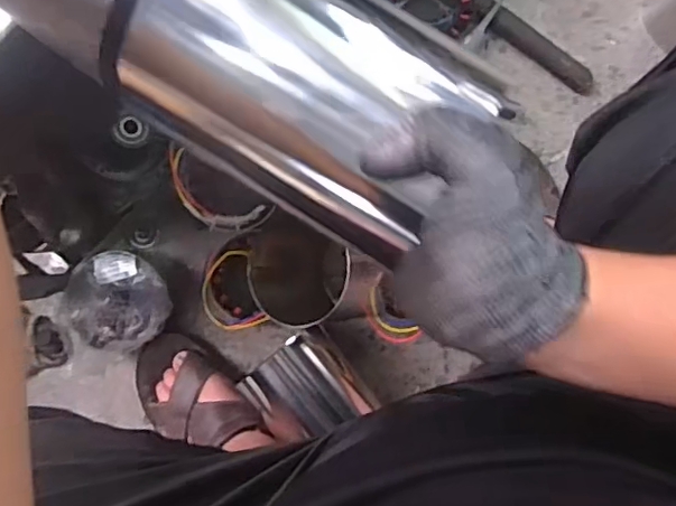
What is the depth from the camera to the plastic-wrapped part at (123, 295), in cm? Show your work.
Edges: (59, 304), (173, 304)
Real size across the line of sight ≈ 14.3 cm
Apparent size = 173 − 59 = 114 px
Focal length ≈ 640 px
Depth = focal length × real size / apparent size = 640 × 14.3 / 114 = 80.3 cm
